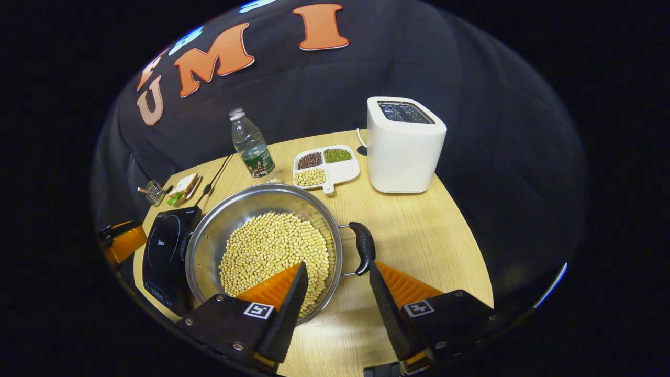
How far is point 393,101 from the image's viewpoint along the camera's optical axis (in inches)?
12.06

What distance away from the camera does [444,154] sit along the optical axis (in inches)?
24.28

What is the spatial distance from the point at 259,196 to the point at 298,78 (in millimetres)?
433

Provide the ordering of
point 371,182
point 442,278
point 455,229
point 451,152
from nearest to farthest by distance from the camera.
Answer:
point 442,278 < point 455,229 < point 371,182 < point 451,152

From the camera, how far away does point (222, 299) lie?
60 millimetres

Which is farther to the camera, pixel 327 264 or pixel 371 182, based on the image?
pixel 371 182

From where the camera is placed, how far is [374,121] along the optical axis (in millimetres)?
233

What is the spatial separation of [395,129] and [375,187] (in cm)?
13.9

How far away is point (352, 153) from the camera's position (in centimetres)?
40.5

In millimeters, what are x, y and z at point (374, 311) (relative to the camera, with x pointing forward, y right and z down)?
(162, 50, 177)

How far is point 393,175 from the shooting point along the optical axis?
27.0 cm

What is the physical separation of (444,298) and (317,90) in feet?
1.97

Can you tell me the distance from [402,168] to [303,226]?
0.20 m

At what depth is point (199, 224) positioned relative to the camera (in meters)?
0.23

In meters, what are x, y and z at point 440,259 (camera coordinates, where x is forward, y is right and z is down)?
(0.199, 0.159, 0.116)

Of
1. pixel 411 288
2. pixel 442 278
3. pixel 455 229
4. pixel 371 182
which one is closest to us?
pixel 411 288

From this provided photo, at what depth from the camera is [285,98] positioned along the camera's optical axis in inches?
18.01

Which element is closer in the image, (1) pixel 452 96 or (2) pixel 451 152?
(1) pixel 452 96

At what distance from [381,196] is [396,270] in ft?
0.68

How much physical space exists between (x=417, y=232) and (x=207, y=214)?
0.37 metres

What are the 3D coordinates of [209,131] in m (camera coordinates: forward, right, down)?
(0.496, -0.518, -0.283)

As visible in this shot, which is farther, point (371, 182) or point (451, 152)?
point (451, 152)

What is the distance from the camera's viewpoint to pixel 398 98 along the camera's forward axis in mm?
318
